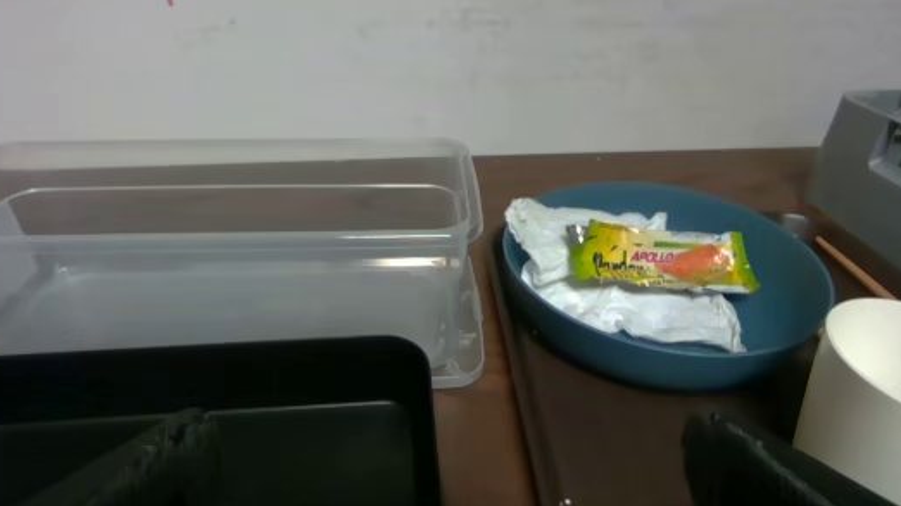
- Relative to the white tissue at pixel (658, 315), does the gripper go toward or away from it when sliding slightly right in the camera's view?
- Toward.
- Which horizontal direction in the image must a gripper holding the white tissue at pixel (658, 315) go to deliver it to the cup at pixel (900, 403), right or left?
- Right.
